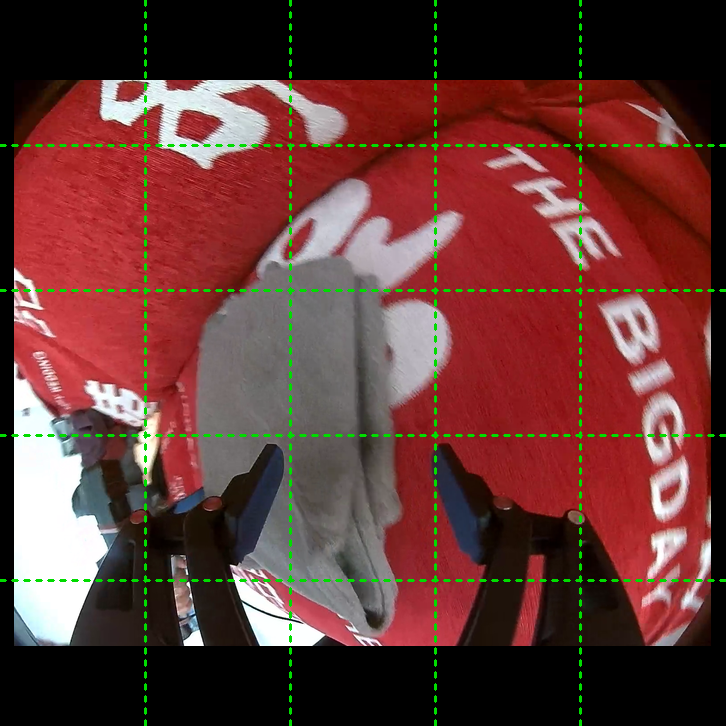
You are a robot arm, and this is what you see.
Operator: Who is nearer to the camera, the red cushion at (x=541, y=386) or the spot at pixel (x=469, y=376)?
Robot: the red cushion at (x=541, y=386)
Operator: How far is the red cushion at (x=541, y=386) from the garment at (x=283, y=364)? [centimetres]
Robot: 16.5 cm
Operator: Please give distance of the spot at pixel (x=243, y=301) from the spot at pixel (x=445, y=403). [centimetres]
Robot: 19.9 cm
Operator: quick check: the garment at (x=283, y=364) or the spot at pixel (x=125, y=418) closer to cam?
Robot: the garment at (x=283, y=364)
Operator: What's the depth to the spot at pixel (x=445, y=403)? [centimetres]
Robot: 14.2 cm
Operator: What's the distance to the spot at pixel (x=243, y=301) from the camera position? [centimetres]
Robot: 23.6 cm
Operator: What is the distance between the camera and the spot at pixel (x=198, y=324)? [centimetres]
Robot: 34.2 cm
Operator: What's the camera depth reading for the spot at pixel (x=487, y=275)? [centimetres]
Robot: 13.5 cm
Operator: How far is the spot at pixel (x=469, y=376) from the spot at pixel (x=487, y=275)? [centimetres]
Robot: 5.7 cm
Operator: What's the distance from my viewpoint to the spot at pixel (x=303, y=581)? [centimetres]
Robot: 14.7 cm
